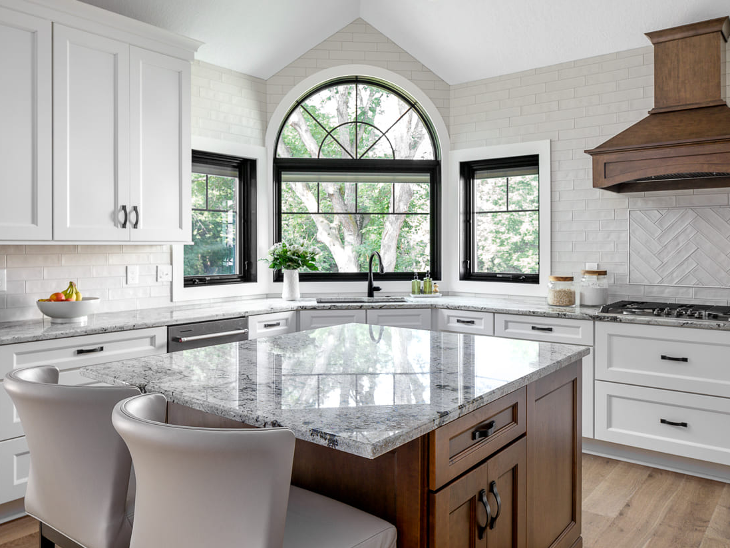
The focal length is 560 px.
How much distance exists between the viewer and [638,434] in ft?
11.1

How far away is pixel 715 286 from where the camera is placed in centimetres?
366

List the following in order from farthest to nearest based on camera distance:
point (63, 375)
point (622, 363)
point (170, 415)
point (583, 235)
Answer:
point (583, 235), point (622, 363), point (63, 375), point (170, 415)

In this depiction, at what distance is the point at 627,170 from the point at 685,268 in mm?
884

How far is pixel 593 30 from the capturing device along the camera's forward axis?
3.91 meters

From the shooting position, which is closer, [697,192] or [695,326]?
[695,326]

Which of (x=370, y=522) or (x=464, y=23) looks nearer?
(x=370, y=522)

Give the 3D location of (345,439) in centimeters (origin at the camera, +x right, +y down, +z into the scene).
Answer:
(-4, 33, 111)

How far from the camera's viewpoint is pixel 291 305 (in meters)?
4.09

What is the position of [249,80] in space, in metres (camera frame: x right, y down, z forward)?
(-0.94, -1.57, 4.55)

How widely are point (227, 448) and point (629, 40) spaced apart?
4056 mm

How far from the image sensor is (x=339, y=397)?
1.41 metres

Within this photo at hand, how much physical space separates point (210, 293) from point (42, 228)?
147 centimetres

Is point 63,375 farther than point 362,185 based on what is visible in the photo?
No

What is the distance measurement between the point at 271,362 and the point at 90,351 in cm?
153

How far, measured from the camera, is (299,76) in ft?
15.3

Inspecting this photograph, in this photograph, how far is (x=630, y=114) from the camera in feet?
13.0

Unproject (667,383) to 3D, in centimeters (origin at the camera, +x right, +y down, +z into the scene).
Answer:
(176, 64, 326)

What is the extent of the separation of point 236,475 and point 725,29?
3926 mm

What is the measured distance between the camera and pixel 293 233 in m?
4.79

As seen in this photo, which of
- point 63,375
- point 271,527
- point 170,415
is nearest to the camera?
point 271,527

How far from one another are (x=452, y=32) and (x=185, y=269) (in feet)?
8.97

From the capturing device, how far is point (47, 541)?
1512 millimetres
